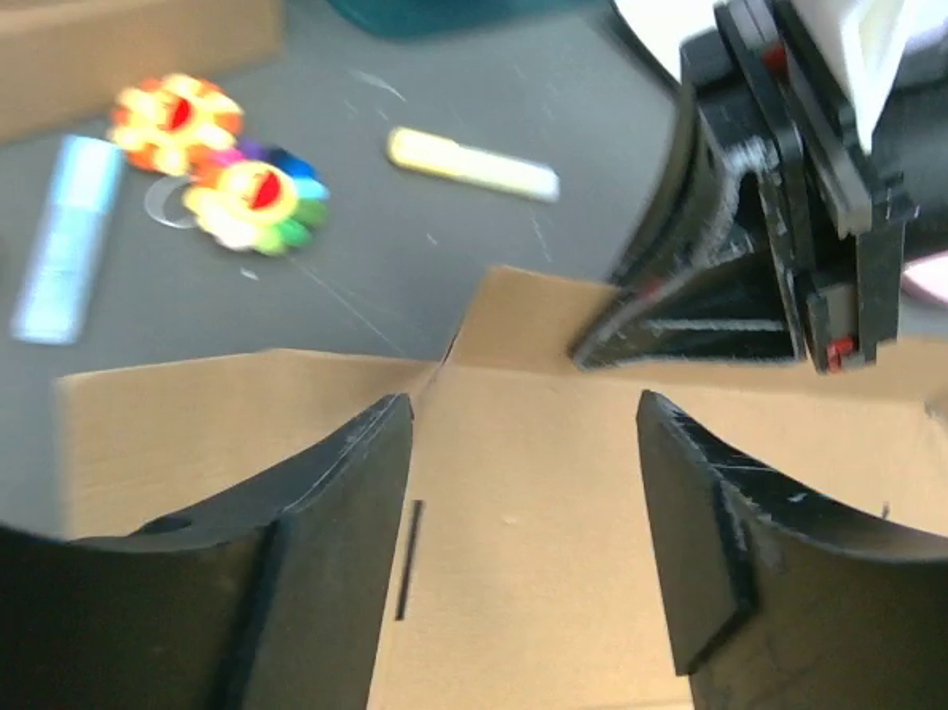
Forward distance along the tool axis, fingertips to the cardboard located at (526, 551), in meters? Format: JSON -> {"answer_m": 0.021}
